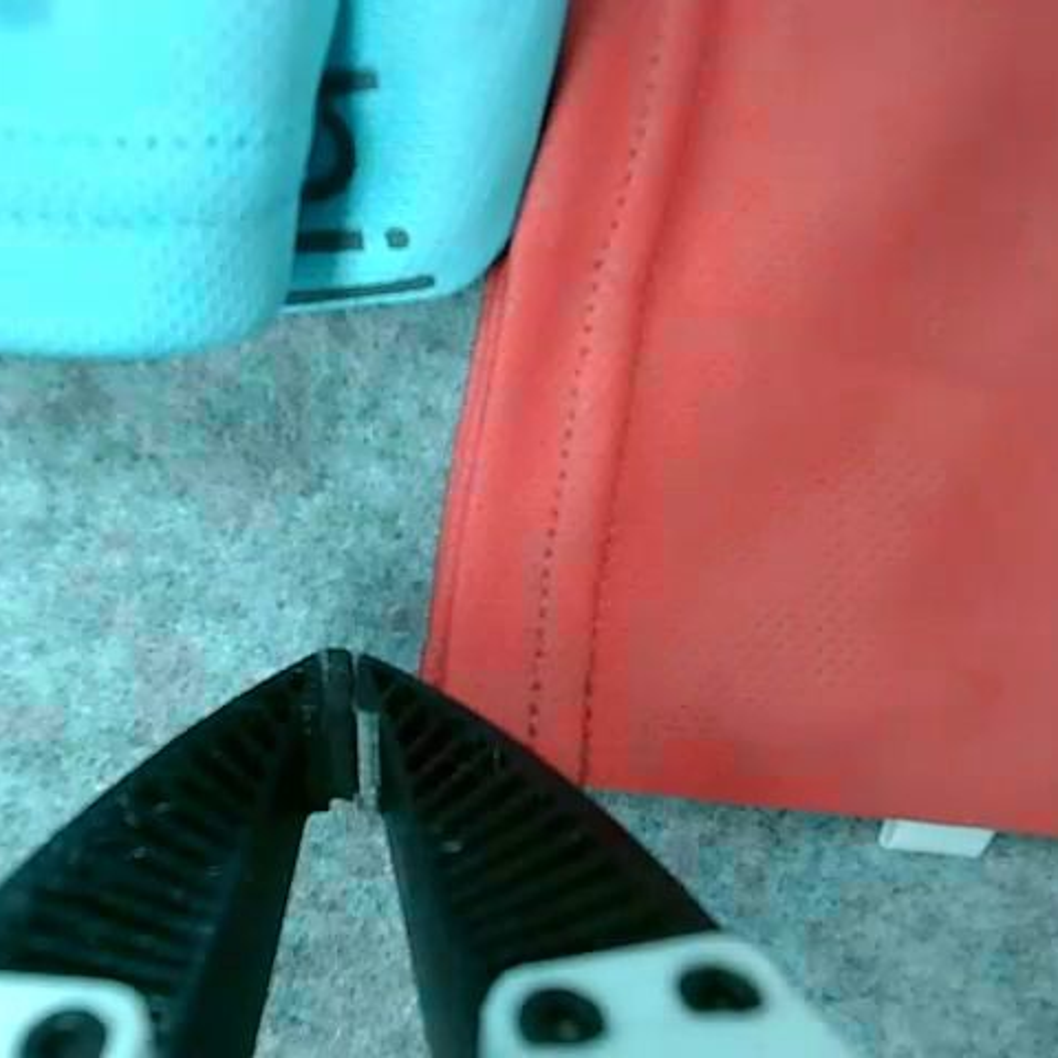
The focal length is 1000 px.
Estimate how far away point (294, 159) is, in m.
0.094
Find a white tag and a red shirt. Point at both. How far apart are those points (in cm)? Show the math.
White tag: at (935, 838), depth ≈ 13.8 cm
Red shirt: at (816, 397), depth ≈ 12.2 cm
Offset across the image ≈ 6.3 cm
Depth offset = 13.8 − 12.2 = 1.6 cm
Straight-line distance = √(offset across the image² + depth offset²) = √(6.3² + 1.6²) = 6.5 cm
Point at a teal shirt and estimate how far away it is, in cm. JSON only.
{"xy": [109, 153], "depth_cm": 8.7}
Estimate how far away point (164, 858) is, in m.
0.089
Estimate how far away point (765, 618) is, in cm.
12.7
